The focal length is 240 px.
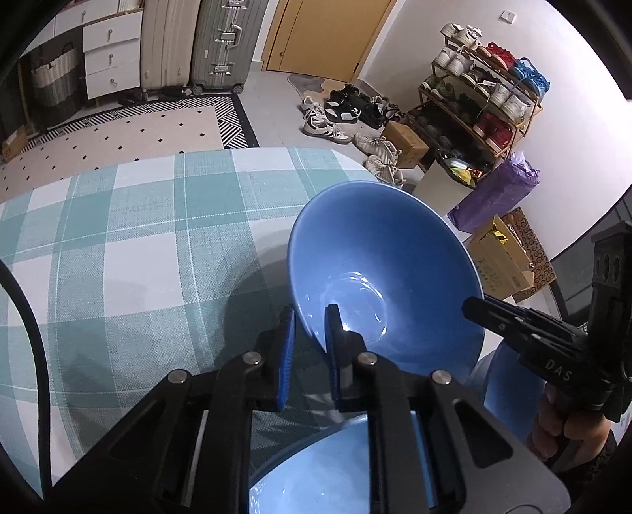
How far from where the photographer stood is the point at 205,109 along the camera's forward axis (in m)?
1.400

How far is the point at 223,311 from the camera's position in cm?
23.2

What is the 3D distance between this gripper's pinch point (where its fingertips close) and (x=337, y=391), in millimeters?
67

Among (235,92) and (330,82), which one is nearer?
(235,92)

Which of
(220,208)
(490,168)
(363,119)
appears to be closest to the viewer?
(220,208)

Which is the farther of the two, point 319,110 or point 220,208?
point 319,110

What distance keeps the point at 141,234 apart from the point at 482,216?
185.1 cm

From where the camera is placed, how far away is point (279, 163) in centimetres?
37.2

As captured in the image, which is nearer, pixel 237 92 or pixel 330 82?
pixel 237 92

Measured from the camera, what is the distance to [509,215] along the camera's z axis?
1395 mm

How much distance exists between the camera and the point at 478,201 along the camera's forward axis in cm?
136.0

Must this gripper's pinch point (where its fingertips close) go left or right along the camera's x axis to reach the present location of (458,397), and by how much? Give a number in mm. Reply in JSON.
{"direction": "right", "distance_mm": 44}

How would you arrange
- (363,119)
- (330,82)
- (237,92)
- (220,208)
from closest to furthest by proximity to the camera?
(220,208)
(237,92)
(363,119)
(330,82)

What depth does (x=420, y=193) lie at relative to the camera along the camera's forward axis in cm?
143.2

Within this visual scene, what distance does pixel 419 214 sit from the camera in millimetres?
193

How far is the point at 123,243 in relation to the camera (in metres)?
0.229

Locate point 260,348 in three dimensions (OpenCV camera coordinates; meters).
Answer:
(-0.018, 0.038, 0.084)

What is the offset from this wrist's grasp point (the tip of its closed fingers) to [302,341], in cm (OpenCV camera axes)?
(-0.6, 6.1, 10.3)

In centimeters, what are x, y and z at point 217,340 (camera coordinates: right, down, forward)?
(-8.9, 9.2, 21.3)

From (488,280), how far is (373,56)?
2.821 metres

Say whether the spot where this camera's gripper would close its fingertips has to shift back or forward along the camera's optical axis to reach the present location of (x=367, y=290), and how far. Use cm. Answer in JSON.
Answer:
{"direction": "forward", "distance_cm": 7.6}

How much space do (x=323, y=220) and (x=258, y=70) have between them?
8.813ft

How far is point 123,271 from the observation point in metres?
0.212

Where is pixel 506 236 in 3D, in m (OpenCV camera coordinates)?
(1.137, -0.059, 1.036)

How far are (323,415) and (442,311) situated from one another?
151 millimetres

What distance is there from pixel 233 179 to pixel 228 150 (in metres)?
0.067

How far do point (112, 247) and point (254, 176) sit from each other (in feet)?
0.734
